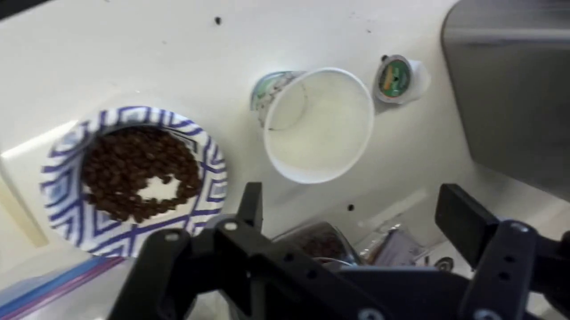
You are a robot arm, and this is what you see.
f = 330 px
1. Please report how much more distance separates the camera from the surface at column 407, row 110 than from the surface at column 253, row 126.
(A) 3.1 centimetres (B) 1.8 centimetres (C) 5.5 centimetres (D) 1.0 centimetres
C
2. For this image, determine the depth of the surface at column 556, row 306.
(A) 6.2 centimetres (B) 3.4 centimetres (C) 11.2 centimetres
C
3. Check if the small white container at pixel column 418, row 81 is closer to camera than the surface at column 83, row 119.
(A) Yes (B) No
B
